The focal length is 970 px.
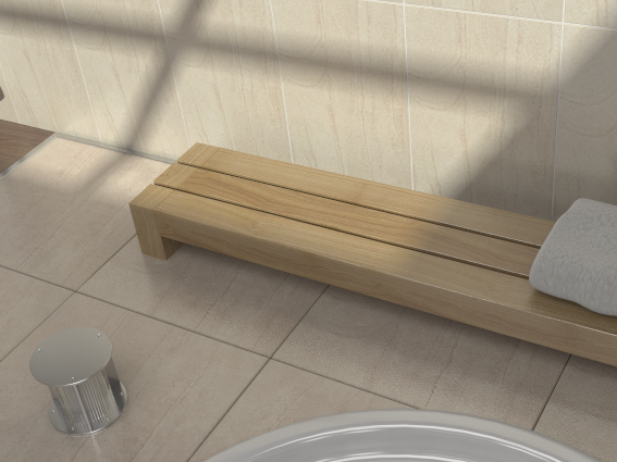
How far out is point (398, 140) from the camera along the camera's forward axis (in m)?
2.04

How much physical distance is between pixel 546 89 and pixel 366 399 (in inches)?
25.8

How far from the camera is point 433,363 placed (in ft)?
5.84

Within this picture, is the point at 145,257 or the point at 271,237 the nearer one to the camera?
the point at 271,237

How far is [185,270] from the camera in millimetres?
2081

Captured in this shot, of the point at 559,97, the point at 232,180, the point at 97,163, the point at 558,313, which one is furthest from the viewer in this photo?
the point at 97,163

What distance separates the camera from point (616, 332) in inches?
63.1

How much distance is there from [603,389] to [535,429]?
15 centimetres

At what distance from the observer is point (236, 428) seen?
5.58ft

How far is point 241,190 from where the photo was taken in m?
2.05

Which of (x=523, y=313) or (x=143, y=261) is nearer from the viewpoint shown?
(x=523, y=313)

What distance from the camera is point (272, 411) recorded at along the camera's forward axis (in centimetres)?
173

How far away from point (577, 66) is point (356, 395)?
0.70 m

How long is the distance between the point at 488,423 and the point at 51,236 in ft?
3.71

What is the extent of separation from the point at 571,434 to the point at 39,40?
1.62m

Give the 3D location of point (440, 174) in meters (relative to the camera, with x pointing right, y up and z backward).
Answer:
(0.27, 0.12, -2.04)

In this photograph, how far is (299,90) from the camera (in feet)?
6.89

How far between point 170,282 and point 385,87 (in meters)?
0.61

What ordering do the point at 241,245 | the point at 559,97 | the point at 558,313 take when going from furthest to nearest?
1. the point at 241,245
2. the point at 559,97
3. the point at 558,313

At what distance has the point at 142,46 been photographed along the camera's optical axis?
7.43 ft

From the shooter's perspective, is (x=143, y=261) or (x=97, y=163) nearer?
(x=143, y=261)

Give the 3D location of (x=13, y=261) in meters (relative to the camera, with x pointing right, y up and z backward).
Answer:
(-0.67, -0.07, -2.17)

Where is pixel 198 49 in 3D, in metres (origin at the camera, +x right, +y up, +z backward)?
(-0.25, 0.41, -2.18)
